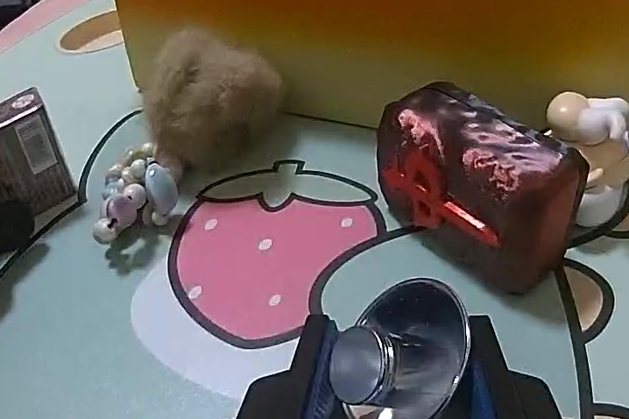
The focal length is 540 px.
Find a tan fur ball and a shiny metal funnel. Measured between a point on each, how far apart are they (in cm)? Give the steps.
Tan fur ball: pixel (208, 93), depth ≈ 15.8 cm
Shiny metal funnel: pixel (406, 369), depth ≈ 10.5 cm
Gap in the image plane ≈ 8.9 cm
Depth gap = 15.8 − 10.5 = 5.3 cm
Distance = √(gap in the image plane² + depth gap²) = √(8.9² + 5.3²) = 10.4 cm
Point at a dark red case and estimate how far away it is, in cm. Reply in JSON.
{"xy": [484, 185], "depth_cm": 12.6}
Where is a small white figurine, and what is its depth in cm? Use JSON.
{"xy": [603, 154], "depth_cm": 14.2}
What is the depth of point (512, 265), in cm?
13.0
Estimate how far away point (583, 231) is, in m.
0.157
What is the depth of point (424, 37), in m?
0.171
